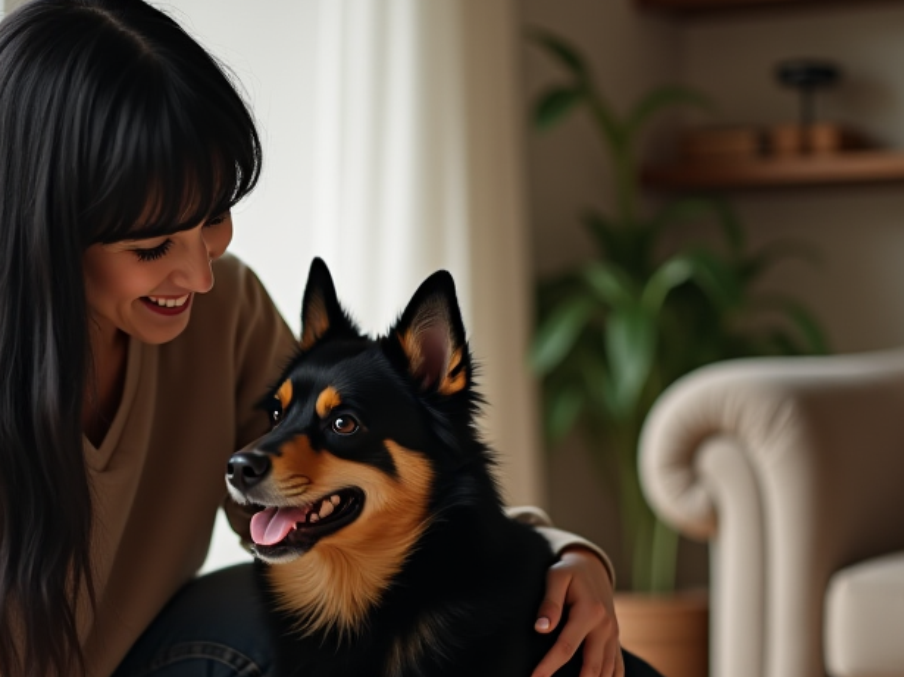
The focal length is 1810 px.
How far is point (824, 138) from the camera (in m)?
4.86
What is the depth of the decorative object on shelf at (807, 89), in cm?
485.5
